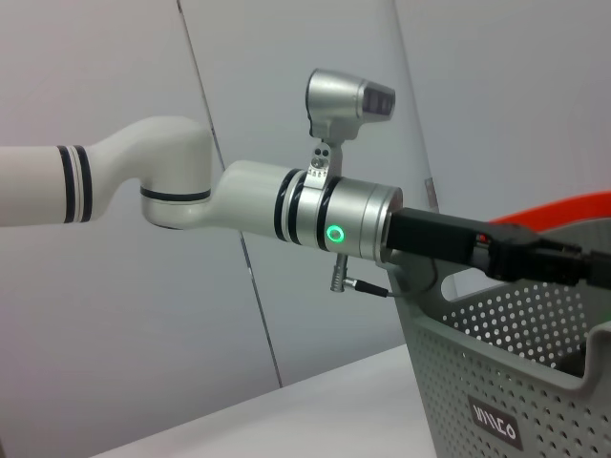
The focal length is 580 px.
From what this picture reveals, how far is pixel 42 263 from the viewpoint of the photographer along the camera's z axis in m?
0.815

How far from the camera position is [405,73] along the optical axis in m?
0.861

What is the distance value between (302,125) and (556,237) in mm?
409

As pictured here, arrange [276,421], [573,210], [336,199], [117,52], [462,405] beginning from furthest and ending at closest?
[117,52] → [276,421] → [573,210] → [336,199] → [462,405]

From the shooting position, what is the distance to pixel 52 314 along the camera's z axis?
825 millimetres

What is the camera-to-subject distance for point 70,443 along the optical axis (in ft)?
2.788

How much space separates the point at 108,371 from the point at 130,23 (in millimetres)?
493

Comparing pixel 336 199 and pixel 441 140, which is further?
pixel 441 140

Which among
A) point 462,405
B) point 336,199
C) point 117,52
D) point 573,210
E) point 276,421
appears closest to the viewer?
point 462,405

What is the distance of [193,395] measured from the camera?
870mm

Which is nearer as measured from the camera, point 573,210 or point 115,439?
point 573,210

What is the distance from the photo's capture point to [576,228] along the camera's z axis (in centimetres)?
57.3

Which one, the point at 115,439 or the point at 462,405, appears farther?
the point at 115,439

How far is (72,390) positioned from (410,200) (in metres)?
0.569

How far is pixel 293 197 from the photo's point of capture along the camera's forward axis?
0.480 meters

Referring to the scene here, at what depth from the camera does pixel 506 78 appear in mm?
682

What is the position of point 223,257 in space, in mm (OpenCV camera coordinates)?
(-129, 39, 854)

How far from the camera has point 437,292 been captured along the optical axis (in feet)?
1.814

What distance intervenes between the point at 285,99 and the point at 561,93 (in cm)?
38.1

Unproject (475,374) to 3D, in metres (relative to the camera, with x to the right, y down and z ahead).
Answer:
(0.109, 0.095, 0.384)

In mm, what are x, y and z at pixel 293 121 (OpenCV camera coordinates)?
(-26, -160, 848)

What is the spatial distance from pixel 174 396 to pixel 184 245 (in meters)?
0.227

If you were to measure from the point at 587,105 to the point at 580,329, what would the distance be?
224 millimetres
